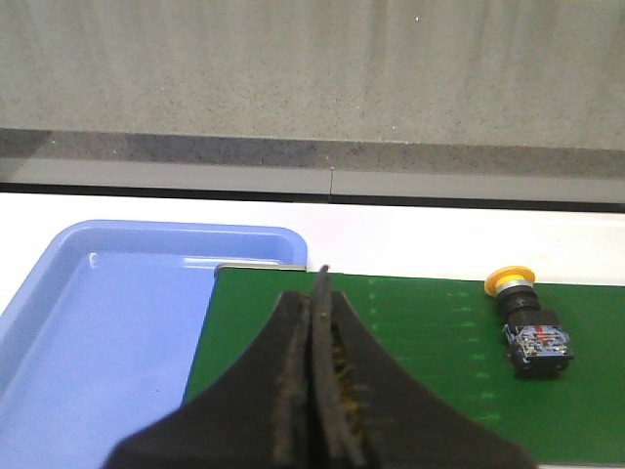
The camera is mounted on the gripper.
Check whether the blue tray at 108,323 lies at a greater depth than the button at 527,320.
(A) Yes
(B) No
(A) Yes

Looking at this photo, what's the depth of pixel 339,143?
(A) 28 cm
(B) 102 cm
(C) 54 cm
(C) 54 cm

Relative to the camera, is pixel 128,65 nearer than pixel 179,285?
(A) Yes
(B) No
(B) No

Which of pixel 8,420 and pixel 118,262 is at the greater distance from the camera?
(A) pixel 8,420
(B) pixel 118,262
(B) pixel 118,262

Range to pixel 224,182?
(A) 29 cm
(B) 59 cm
(B) 59 cm

